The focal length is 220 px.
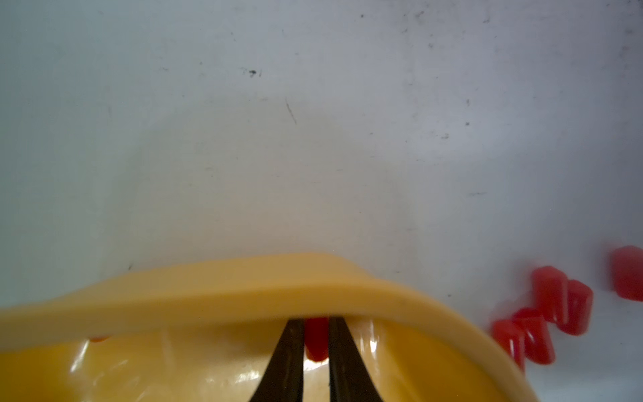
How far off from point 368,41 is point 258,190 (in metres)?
0.080

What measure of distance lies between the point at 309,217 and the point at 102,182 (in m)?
0.089

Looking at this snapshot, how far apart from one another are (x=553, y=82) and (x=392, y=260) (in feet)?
0.368

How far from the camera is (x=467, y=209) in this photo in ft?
0.353

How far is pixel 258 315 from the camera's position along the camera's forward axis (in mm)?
97

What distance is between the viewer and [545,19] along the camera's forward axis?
4.22 inches

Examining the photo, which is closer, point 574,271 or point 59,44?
point 59,44

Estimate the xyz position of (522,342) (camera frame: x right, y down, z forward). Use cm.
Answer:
(9.8, 6.5, 10.8)

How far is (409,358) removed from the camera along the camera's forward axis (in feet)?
0.343

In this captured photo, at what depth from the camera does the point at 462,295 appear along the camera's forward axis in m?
0.109

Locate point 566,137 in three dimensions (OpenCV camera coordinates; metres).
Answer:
(0.121, -0.028, 0.110)

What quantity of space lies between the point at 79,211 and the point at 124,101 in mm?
48

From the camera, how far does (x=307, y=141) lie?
0.332ft

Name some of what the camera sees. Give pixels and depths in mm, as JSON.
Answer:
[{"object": "red sleeve", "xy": [316, 343], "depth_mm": 92}]

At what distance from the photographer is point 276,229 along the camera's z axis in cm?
10.2

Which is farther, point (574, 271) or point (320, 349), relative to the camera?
point (574, 271)

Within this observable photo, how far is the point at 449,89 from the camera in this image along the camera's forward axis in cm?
10.5

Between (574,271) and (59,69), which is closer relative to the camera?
(59,69)
